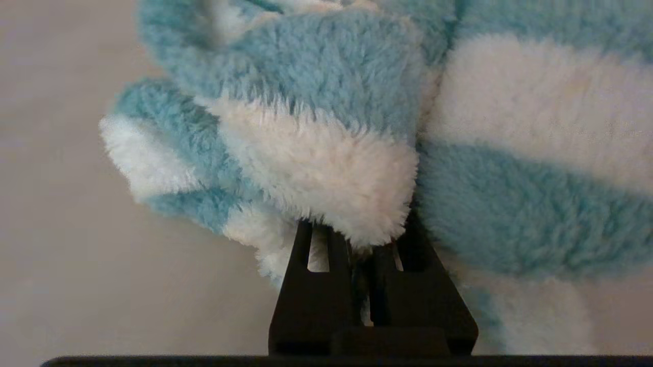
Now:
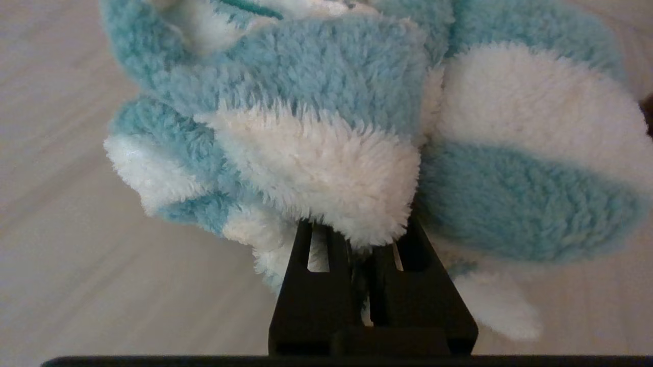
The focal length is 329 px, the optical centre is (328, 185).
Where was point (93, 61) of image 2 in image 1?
out of view
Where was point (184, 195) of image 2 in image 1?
moved
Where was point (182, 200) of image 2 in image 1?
moved
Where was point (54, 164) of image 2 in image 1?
out of view
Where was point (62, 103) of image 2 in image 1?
out of view
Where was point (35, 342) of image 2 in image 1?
out of view
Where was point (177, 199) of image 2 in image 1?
moved
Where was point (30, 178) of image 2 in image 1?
out of view
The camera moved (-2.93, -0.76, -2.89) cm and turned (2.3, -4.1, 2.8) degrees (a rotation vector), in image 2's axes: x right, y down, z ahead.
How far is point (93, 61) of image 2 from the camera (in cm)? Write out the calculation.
Match in image 1: out of view, so can't triangulate
Estimated depth ≈ 19.1 cm
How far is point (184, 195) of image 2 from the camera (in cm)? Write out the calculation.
Match in image 1: it moved, so can't triangulate
Estimated depth ≈ 11.7 cm
